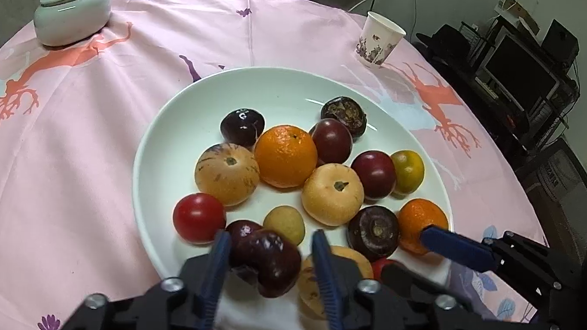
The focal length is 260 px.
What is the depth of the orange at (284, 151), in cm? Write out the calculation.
True size ~ 4.5 cm
Edges: (278, 126), (294, 187)
Size in the image = sqrt((294 - 278)**2 + (187 - 126)**2) = 63 px
Depth = focal length * true size / size in the image = 260 * 4.5 / 63 = 18.6 cm
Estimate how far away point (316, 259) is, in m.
0.106
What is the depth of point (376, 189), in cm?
19.2
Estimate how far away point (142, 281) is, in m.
0.138
